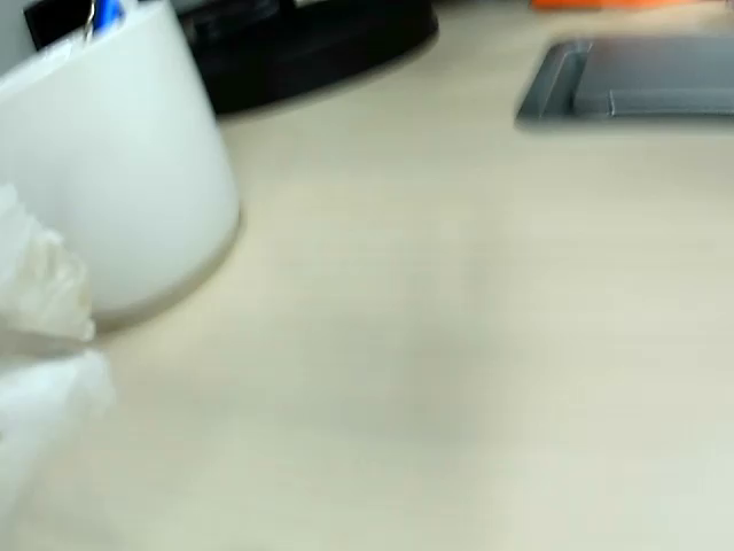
Pixel (200, 273) farther than the mug near (115, 171) by? No need to be exact. Answer in a sentence.
From the viewpoint, pixel (200, 273) is farther than the mug near (115, 171) by approximately 26 mm.

What's the camera depth reading for pixel (646, 241)? No need to be exact. Answer in a sentence.
The distance between the lens and pixel (646, 241) is 143 mm.

Please report the distance between the lens and pixel (435, 265). No need to be exact. Answer in a sentence.
The camera sees pixel (435, 265) at a depth of 159 mm.

Measure how far the mug near (115, 171) and pixel (646, 241) are from each other. No need to be exact. Answer in a sentence.
The distance separating the mug near (115, 171) and pixel (646, 241) is roughly 131 mm.

is pixel (476, 312) behind pixel (415, 187) depth-wise
No

Judge whether pixel (398, 385) lies more than 70 mm away from the camera.
Yes

